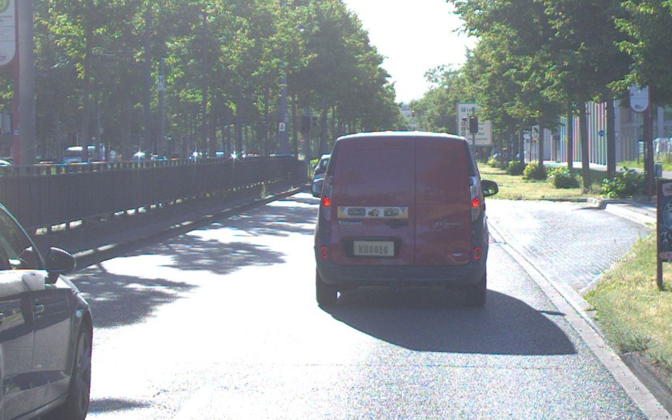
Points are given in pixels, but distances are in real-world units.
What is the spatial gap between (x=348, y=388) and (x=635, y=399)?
1.90 m

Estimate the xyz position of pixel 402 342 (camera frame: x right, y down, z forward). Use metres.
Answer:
(0.55, 1.08, 16.48)

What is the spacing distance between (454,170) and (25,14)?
10.9 metres

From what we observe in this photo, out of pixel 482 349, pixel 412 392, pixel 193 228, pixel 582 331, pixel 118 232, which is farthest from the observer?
pixel 193 228

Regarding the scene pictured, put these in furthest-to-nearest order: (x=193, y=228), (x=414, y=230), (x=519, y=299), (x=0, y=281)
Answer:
(x=193, y=228), (x=519, y=299), (x=414, y=230), (x=0, y=281)

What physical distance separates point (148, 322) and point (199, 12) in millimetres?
26106

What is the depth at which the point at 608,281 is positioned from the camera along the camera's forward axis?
75.3 feet

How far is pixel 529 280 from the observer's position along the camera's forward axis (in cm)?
2397

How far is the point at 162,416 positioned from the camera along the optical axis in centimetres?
1194

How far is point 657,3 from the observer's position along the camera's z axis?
42.9 metres

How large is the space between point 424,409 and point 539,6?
5104 centimetres

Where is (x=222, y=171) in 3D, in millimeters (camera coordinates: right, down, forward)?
(-2706, -914, 47948)

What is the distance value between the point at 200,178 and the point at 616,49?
45.1 feet

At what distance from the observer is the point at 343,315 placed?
19083 mm

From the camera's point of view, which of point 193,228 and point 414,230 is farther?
point 193,228

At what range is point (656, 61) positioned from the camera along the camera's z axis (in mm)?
44204

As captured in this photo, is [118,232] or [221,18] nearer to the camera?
[118,232]

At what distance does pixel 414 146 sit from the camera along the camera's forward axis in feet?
63.7

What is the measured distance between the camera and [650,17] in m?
52.8

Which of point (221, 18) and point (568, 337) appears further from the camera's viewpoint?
point (221, 18)

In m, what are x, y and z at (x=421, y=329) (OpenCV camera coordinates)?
(0.75, 1.05, 17.61)

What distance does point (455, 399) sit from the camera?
12874 mm

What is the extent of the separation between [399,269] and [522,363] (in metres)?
4.21
